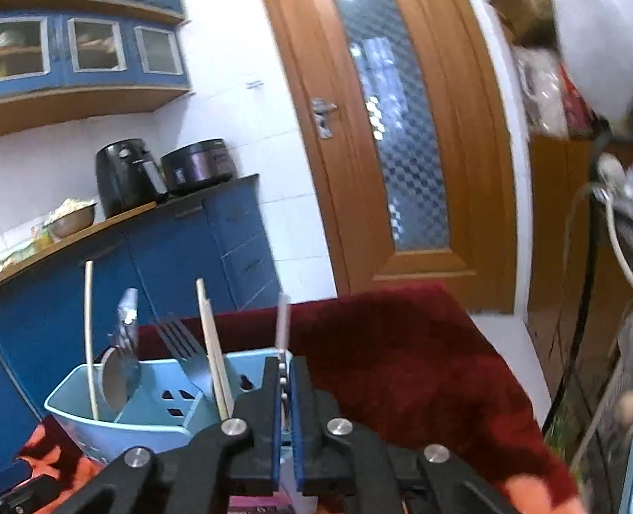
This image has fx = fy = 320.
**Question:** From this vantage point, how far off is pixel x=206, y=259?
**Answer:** 108.7 centimeters.

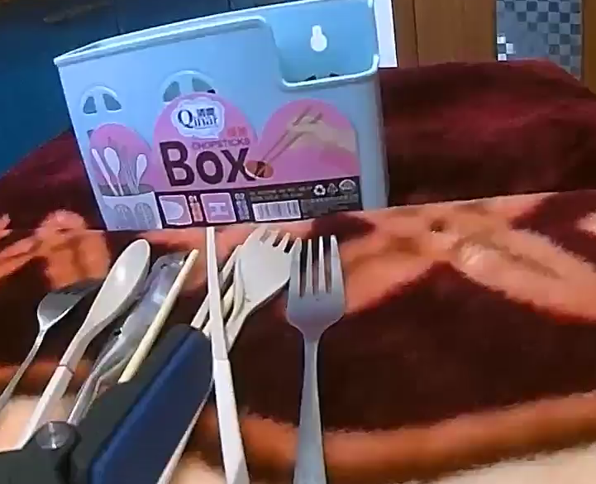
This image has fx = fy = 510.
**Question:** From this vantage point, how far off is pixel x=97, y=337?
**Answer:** 21.2 centimeters.

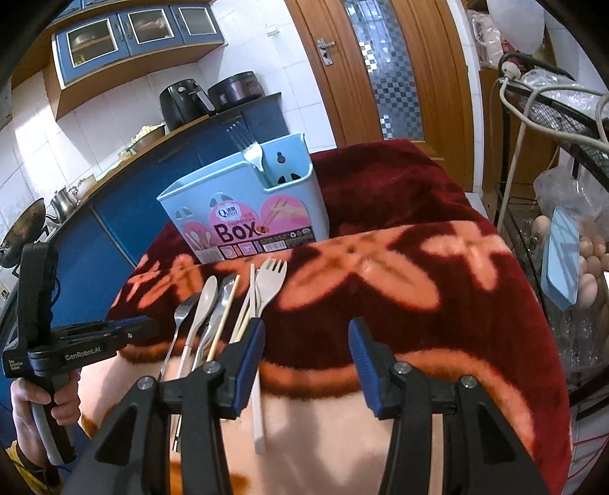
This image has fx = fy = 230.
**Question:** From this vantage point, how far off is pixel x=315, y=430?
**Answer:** 11.9 centimeters.

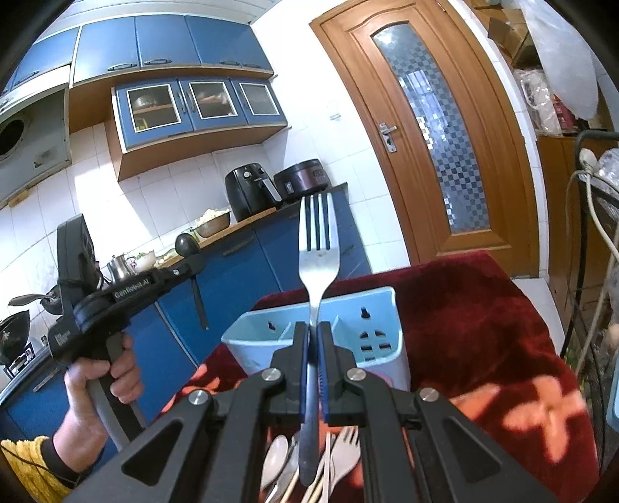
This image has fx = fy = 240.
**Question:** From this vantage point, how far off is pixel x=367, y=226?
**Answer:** 149.3 centimeters.

